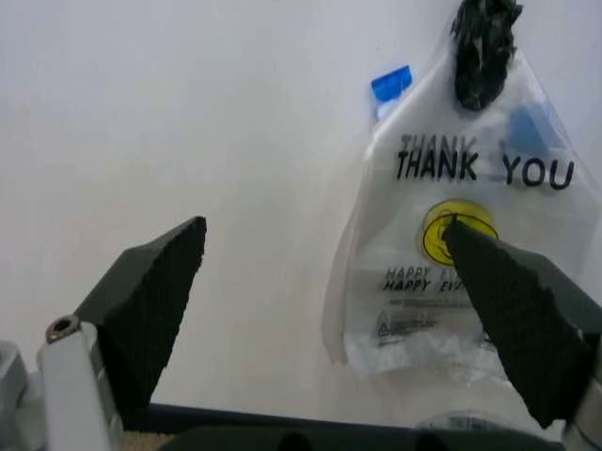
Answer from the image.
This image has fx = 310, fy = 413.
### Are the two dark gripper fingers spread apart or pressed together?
The two dark gripper fingers are spread apart.

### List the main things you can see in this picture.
Printed plastic bag, crumpled black plastic, small blue item, white surface, gripper fingers

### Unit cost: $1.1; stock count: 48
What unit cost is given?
$1.1

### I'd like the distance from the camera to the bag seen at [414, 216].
0.445m

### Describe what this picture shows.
A robot gripper with dark fingers is over a white surface where a clear plastic bag with black lettering and a yellow design lies near some crumpled black plastic and a small blue item.

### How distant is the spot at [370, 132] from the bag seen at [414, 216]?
0.112m

